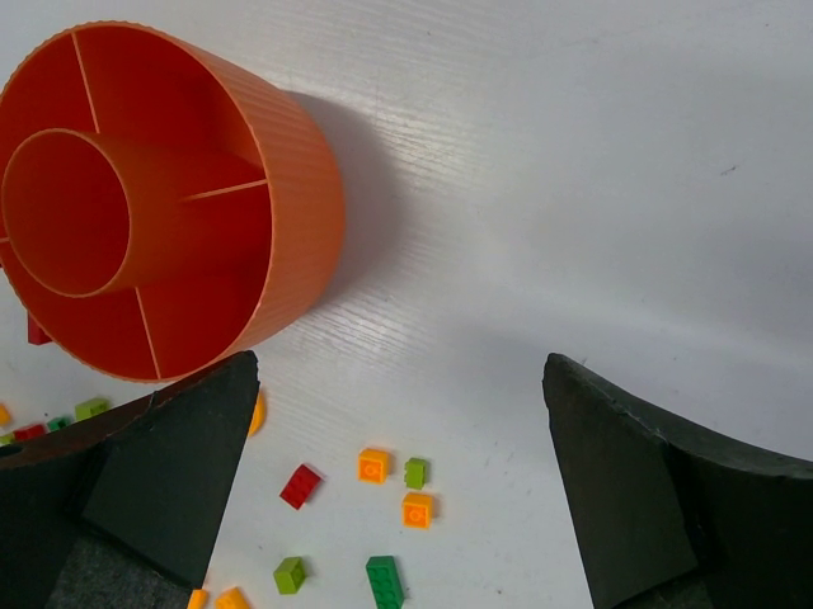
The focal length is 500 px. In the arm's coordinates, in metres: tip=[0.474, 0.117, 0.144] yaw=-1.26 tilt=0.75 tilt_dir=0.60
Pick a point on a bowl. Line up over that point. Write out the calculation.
Bowl: at (299, 216)
Where the gripper would land: (471, 298)
Error right in the picture ≈ -0.057 m
Error up in the picture ≈ 0.044 m
Picture right, in the arm's axes = (cos(yaw), sin(yaw)) = (cos(-1.26), sin(-1.26)) = (0.306, -0.952)
Picture up, in the arm's axes = (-sin(yaw), cos(yaw)) = (0.952, 0.306)
Move = error right · picture right + error up · picture up = -0.057 · (0.306, -0.952) + 0.044 · (0.952, 0.306) = (0.024, 0.068) m
Goal = tip + move = (0.474, 0.117) + (0.024, 0.068) = (0.498, 0.185) m
Distance to move = √(0.024² + 0.068²) = 0.072 m
Lined up before moving (within 0.02 m)? 0.072 ≥ 0.02, so no
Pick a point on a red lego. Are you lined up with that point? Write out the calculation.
Red lego: at (301, 485)
Where the gripper would land: (471, 298)
Error right in the picture ≈ -0.105 m
Error up in the picture ≈ -0.123 m
Picture right, in the arm's axes = (cos(yaw), sin(yaw)) = (cos(-1.26), sin(-1.26)) = (0.306, -0.952)
Picture up, in the arm's axes = (-sin(yaw), cos(yaw)) = (0.952, 0.306)
Move = error right · picture right + error up · picture up = -0.105 · (0.306, -0.952) + (-0.123) · (0.952, 0.306) = (-0.149, 0.062) m
Goal = tip + move = (0.474, 0.117) + (-0.149, 0.062) = (0.325, 0.179) m
Distance to move = √((-0.149)² + 0.062²) = 0.161 m
Lined up (within 0.02 m)? 0.161 ≥ 0.02, so no
